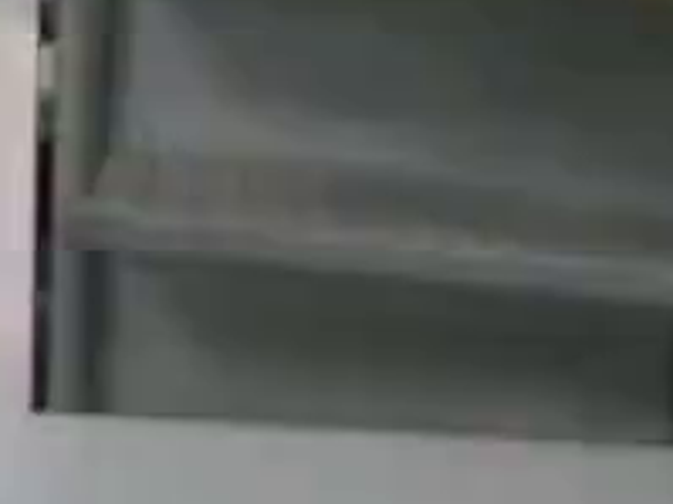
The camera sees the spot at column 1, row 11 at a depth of 1.78 m.
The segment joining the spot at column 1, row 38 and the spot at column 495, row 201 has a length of 0.77 m.
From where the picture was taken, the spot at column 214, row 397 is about 1.70 m away.
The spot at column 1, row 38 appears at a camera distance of 1.78 m.
